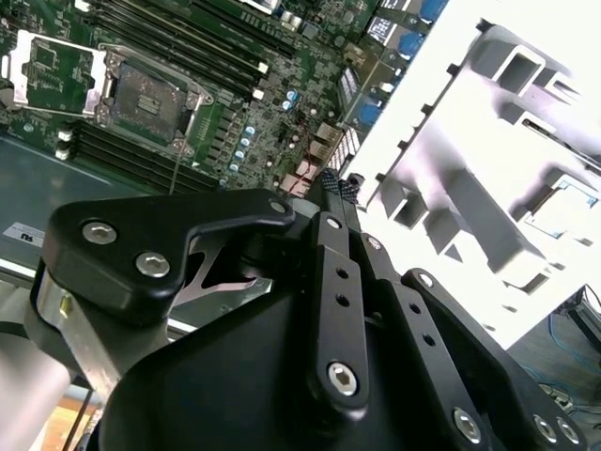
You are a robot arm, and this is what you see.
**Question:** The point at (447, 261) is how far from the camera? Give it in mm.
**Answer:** 442 mm

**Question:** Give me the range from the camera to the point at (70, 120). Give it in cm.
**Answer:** 34.5 cm

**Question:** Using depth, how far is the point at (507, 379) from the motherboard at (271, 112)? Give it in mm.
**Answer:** 294 mm

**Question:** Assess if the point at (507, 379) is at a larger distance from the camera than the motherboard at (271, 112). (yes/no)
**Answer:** no

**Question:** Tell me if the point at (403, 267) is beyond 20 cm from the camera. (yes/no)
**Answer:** yes

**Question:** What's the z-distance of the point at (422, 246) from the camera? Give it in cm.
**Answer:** 43.2 cm

